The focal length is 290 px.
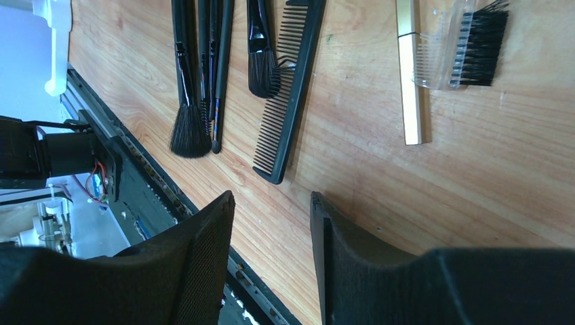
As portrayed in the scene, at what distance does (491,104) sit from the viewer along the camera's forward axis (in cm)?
9.2

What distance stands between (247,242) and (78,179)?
47.0 cm

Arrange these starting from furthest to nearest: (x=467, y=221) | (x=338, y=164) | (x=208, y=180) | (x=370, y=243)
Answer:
(x=208, y=180) → (x=338, y=164) → (x=467, y=221) → (x=370, y=243)

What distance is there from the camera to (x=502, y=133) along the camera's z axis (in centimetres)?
9.1

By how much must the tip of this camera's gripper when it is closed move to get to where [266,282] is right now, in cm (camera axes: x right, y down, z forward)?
(-0.6, 6.1, 4.1)

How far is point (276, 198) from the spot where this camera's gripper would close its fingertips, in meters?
0.023

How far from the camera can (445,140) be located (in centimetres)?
10.3

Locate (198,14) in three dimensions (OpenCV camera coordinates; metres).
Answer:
(-0.062, -0.105, 0.207)

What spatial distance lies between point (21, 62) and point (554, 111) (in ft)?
2.586

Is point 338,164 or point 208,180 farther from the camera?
point 208,180

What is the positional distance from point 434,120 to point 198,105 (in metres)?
0.161

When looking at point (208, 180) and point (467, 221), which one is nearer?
point (467, 221)

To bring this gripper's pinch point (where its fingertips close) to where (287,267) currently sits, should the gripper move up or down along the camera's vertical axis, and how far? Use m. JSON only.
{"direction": "down", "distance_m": 0.045}

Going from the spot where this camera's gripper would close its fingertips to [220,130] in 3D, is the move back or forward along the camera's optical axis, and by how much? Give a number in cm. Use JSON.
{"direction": "forward", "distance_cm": 5.3}

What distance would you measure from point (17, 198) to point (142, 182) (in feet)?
1.878

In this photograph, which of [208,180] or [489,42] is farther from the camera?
[208,180]

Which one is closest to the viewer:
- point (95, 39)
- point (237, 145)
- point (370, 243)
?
point (370, 243)

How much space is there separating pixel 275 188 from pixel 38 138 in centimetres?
39.7

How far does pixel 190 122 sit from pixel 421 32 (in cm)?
16.1

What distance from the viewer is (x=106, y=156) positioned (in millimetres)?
393

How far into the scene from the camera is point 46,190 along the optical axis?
0.700 meters

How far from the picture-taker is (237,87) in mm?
187

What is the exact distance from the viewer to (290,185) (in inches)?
6.40

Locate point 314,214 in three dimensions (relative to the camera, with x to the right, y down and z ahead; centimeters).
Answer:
(1.2, 2.2, 11.9)

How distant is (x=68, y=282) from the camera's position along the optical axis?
0.118ft

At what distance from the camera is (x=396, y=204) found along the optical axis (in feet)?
0.391

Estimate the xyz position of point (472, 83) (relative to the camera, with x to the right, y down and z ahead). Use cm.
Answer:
(6.1, -2.5, 9.4)
